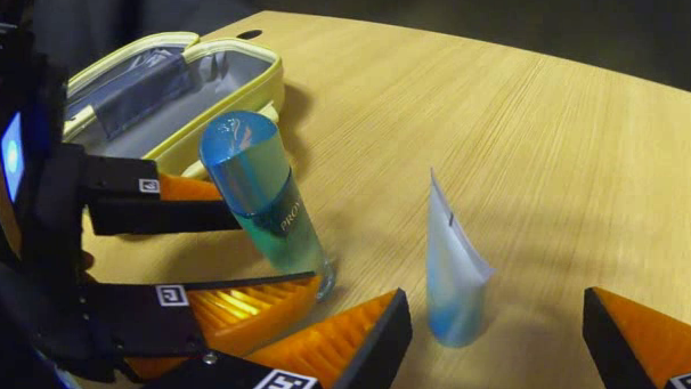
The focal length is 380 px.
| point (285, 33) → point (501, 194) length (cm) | 53 |
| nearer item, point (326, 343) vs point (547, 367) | point (326, 343) |
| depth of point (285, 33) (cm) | 61 |
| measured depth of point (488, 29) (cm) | 45 |
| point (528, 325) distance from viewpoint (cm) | 20 |
